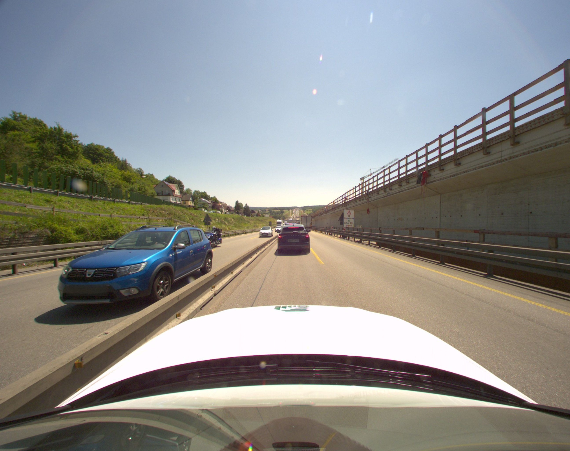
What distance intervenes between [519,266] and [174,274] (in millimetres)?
8335

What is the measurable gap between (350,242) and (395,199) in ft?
17.3

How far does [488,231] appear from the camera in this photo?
27.7 feet

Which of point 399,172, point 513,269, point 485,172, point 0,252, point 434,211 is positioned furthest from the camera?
point 399,172

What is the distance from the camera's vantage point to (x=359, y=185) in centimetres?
2613

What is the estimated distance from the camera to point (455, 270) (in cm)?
695

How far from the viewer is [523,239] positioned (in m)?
8.60

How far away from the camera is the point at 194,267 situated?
6103mm

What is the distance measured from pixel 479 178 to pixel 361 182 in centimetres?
1528

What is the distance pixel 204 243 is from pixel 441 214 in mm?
13879

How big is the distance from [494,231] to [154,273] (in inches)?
447

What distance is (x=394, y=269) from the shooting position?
280 inches

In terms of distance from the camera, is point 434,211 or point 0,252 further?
point 434,211

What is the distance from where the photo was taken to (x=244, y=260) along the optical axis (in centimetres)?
806

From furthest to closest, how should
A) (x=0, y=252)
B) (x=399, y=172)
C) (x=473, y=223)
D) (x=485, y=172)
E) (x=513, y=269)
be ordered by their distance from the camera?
(x=399, y=172), (x=473, y=223), (x=485, y=172), (x=0, y=252), (x=513, y=269)

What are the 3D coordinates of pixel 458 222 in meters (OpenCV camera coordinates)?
(9.53, -0.09, 12.02)

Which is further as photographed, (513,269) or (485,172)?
(485,172)

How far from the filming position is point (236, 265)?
695cm

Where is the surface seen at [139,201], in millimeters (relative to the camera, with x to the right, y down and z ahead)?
(-21179, -3150, 30179)

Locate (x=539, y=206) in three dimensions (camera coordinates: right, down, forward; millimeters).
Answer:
(9444, -667, 8032)

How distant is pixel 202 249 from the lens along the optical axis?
656 cm

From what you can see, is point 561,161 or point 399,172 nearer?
point 561,161

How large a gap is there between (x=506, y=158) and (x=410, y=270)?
20.2 ft
